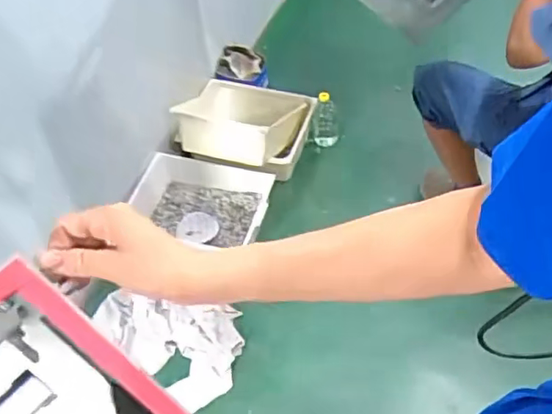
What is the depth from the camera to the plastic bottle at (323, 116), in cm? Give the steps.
Edges: (325, 91), (324, 147)
Actual size parallel to the image plane ≈ 16.7 cm
Size in pixels = √((325 − 324)² + (147 − 91)²) = 56 px
Focal length ≈ 580 px
Distance = focal length × actual size / size in pixels = 580 × 16.7 / 56 = 173.0 cm
